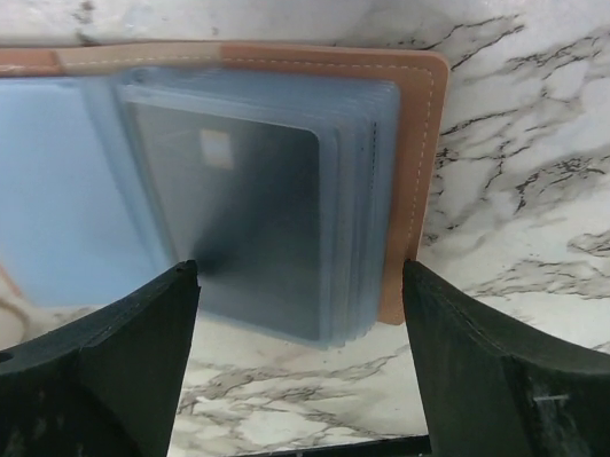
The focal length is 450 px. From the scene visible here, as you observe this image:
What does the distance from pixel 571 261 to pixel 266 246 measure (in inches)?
4.19

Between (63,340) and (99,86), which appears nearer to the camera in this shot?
(63,340)

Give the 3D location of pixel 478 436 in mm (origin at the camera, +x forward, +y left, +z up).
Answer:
(80, -31, -37)

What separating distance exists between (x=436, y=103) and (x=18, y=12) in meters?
0.112

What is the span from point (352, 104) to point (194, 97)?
0.128ft

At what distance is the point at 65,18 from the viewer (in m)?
0.116

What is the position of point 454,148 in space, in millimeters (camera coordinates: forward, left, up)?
(129, -44, 23)

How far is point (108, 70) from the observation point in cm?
12.3

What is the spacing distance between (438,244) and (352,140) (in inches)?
2.58

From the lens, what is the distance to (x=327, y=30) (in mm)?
111

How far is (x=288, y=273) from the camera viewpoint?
14.0 centimetres

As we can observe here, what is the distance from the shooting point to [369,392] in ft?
0.753

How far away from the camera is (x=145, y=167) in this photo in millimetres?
133

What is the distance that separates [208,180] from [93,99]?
0.037 metres

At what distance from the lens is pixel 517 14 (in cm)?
10.3

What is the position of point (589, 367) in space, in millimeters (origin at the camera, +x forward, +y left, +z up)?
(63, -41, -20)

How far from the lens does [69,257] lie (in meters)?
0.162

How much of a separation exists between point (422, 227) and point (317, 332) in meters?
0.050

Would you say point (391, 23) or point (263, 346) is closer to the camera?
point (391, 23)

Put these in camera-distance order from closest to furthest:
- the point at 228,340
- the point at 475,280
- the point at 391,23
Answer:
1. the point at 391,23
2. the point at 475,280
3. the point at 228,340

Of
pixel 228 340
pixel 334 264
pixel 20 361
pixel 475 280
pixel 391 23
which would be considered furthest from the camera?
pixel 228 340

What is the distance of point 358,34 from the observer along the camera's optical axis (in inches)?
4.34

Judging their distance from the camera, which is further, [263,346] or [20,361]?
[263,346]
